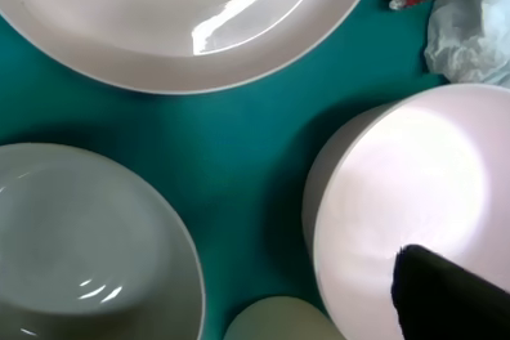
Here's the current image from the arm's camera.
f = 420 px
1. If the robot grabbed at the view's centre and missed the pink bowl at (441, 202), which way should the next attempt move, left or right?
right
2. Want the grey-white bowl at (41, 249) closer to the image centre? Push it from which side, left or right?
left
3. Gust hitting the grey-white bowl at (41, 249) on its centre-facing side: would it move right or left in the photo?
left
